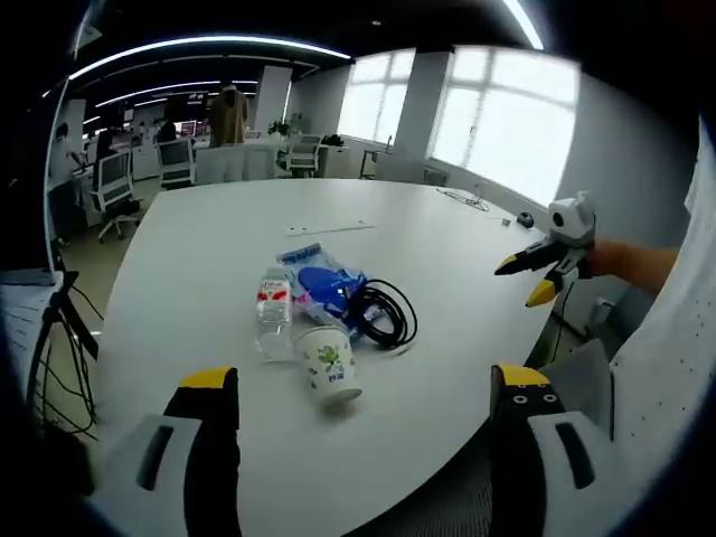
1. Find which of the surface at 196,261 and the surface at 490,126 lies farther from the camera. Reply in plain English.
That would be the surface at 490,126.
2. How far is it from the surface at 387,150 over to the surface at 196,261? A rough figure will do. Reply in plain English.
Estimated: 3.5 metres.
3. Say how much deeper the surface at 519,172 sits than the surface at 484,286. A rough figure will do. Reply in plain English.
Estimated 1.4 metres.
4. What is the distance between the surface at 510,134 and the surface at 490,126, measured point to point? A rough figure will do. Reply in plain English.
Best guess: 0.3 metres.
5. Estimate, in the real 3D scene, the distance from the surface at 519,172 to the surface at 252,233. A rough figure will do. Reply in plain English.
That's roughly 2.6 metres.
6. Tell me the distance from the camera to the surface at 510,134. A rough figure will do. Reply in plain English.
I'd estimate 1.9 metres.
7. What's the depth of the surface at 387,150 in this frame? A rough figure will do. Reply in plain English.
Maybe 3.3 metres.
8. How far away from the viewer does the surface at 252,233 sit? A rough figure will do. Reply in plain English.
The camera is 0.6 metres from the surface at 252,233.
